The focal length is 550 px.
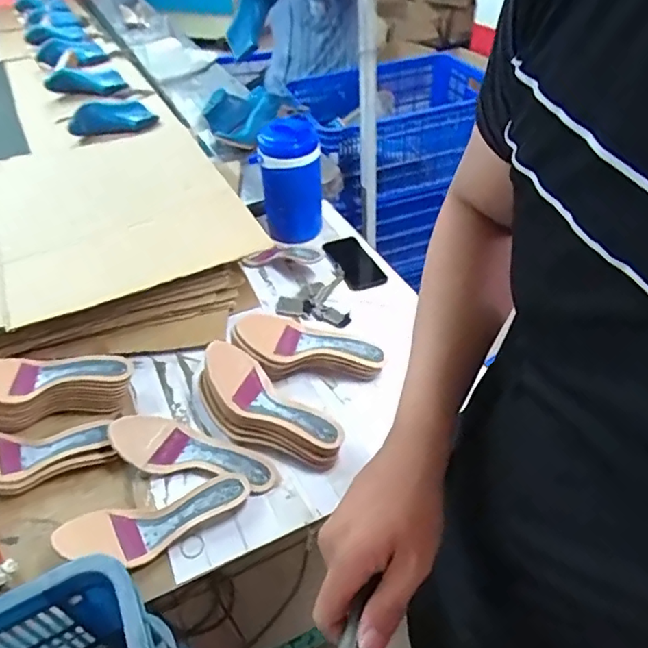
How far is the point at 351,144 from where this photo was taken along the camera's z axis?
153.9cm

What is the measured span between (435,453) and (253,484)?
1.439 ft

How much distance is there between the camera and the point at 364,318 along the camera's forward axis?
40.25 inches

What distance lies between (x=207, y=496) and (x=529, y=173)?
0.615 meters

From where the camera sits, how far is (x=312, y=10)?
1861 mm

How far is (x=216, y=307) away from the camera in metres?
1.039

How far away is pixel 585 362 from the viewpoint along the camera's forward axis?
0.938 ft

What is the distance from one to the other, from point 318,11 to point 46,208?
1129 mm

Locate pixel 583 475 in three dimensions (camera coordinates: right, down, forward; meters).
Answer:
(0.143, 0.083, 0.301)

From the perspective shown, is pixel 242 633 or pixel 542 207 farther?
pixel 242 633

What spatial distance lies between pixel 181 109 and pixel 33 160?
0.659 meters

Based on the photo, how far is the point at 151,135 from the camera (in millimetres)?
1717

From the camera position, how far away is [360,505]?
38.5 cm

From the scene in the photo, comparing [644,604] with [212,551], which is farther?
[212,551]

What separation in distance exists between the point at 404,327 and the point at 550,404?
661mm

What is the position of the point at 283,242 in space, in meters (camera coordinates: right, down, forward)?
(-0.093, -0.186, 1.255)

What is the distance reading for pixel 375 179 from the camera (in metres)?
1.515

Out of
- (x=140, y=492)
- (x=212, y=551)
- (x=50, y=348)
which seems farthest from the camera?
(x=50, y=348)

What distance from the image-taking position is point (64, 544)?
2.249ft

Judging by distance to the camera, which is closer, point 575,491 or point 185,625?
point 575,491

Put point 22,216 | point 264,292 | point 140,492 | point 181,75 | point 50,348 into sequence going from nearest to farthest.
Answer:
point 140,492 < point 50,348 < point 264,292 < point 22,216 < point 181,75

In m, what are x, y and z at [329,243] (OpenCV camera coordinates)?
(0.012, -0.172, 1.173)

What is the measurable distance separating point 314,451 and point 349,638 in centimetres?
43.1
